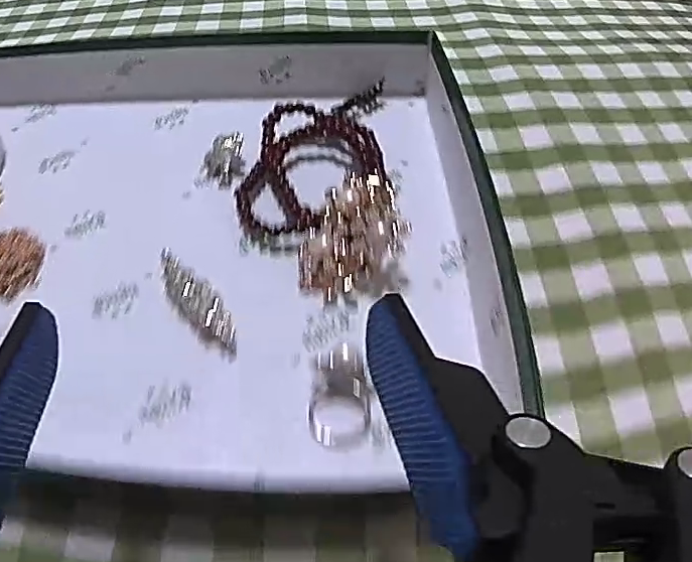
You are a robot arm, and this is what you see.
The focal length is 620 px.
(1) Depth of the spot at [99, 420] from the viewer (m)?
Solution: Approximately 0.186 m.
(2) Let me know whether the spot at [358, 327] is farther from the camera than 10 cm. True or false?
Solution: true
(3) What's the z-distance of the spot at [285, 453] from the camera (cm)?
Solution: 18.5 cm or so.
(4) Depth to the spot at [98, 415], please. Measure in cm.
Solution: 18.8 cm or so.
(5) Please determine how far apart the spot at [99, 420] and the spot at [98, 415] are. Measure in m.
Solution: Estimated: 0.002 m.
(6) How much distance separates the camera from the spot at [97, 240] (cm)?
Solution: It's about 23.3 cm away.
